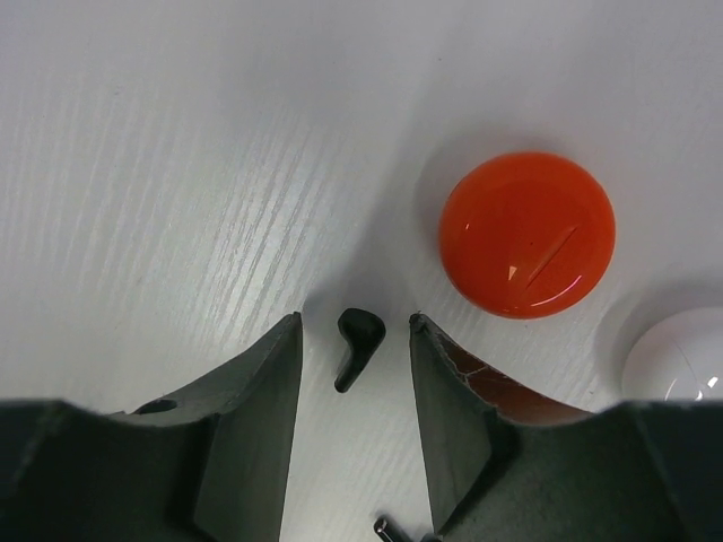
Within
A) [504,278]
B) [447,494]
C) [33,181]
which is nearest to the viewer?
[447,494]

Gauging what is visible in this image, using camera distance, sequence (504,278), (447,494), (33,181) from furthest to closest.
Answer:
1. (33,181)
2. (504,278)
3. (447,494)

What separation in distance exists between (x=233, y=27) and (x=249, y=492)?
130 millimetres

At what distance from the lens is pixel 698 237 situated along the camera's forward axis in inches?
5.35

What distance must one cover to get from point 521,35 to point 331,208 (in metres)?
0.076

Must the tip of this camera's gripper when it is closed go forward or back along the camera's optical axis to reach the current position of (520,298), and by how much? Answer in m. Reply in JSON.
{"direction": "back", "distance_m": 0.020}

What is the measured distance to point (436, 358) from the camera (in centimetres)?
10.2

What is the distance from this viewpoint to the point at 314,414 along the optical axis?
16.6 cm

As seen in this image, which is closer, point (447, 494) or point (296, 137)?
point (447, 494)

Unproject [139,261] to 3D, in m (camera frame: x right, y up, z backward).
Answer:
(-0.080, 0.004, -0.158)

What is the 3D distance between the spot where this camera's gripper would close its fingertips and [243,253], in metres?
0.046

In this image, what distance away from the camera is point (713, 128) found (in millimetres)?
128

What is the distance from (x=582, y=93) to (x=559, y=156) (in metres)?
0.022

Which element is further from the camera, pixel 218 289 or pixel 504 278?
pixel 218 289

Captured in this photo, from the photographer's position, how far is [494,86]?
0.132m

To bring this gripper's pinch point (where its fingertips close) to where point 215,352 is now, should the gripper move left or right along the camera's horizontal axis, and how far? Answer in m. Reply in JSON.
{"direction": "left", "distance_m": 0.053}

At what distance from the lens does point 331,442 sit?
6.61 inches

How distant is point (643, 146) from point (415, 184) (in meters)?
0.069

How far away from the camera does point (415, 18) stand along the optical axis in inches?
5.10

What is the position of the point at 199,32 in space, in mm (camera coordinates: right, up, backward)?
(-51, 75, -137)

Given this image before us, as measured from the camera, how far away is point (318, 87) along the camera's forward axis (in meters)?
0.137

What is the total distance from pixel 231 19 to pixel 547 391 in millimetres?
160

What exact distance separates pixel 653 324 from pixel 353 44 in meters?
0.131

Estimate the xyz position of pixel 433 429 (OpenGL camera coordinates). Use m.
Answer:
(0.016, -0.036, -0.100)

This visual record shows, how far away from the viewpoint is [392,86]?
0.442 feet

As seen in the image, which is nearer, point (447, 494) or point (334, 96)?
point (447, 494)

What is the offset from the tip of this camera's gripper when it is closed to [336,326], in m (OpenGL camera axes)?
(-0.007, -0.002, -0.007)
